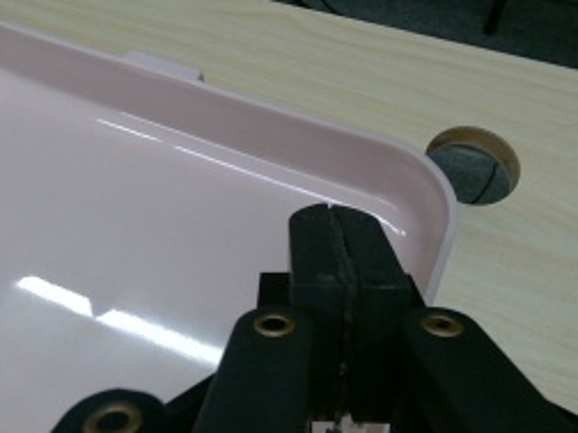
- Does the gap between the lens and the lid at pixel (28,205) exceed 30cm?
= No
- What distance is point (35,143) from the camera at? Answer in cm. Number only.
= 19.2
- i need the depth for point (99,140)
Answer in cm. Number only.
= 19.3
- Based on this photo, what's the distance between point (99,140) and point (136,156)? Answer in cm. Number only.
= 1.7
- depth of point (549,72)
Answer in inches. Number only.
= 11.6
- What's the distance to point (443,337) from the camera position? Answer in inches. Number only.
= 2.8
